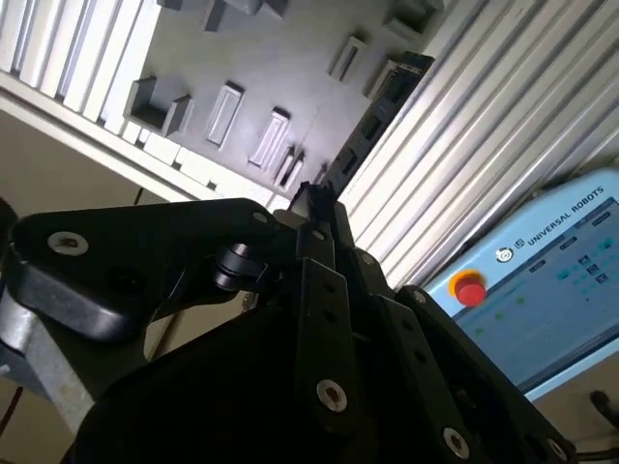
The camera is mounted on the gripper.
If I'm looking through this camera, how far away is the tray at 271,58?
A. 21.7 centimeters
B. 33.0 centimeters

B.

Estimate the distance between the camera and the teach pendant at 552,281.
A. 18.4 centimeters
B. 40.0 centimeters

B.

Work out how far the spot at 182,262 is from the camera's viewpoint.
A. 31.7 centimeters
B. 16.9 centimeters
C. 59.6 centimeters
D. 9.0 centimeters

D.

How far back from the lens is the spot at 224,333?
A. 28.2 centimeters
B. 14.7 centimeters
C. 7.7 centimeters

C.

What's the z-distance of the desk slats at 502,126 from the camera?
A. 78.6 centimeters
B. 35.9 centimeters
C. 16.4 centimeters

B.

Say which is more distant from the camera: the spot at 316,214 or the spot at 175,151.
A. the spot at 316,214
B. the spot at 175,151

B.

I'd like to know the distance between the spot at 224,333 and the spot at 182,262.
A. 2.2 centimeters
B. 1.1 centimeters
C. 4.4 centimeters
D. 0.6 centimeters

A.

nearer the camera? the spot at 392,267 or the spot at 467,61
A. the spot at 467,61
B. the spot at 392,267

A.

